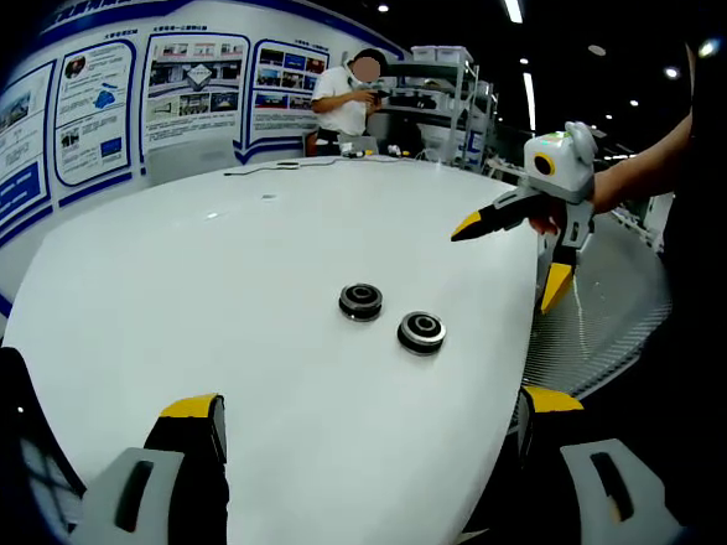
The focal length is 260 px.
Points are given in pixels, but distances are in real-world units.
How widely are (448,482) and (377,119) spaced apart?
2.983 meters

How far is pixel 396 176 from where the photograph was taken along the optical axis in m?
0.990

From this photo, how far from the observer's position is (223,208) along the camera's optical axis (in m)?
0.517

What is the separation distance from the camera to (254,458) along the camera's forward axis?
0.127 meters

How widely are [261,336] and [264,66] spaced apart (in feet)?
8.492

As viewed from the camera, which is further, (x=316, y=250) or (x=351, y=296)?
(x=316, y=250)

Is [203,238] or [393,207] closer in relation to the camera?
[203,238]

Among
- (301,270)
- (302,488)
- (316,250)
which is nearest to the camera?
(302,488)

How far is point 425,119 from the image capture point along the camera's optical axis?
8.083ft

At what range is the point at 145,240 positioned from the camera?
0.363 meters

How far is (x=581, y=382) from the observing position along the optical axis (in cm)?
14.5

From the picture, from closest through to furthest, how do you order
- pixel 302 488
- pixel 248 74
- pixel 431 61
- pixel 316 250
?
pixel 302 488 → pixel 316 250 → pixel 248 74 → pixel 431 61

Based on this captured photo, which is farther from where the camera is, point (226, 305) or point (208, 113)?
point (208, 113)

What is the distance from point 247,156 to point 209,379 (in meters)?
2.484

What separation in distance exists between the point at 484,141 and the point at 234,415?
12.360 ft

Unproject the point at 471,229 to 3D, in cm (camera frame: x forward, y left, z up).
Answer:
(30.7, -13.4, 5.4)

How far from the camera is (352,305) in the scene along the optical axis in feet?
0.814

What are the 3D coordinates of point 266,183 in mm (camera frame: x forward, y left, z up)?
(731, 294, 270)

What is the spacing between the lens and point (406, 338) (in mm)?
221

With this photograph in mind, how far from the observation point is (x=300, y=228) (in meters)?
0.443

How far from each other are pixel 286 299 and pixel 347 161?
1.156 metres

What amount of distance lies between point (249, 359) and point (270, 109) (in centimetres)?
257.7

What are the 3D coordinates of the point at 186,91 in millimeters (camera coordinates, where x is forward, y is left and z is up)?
(1335, 1399, 1430)
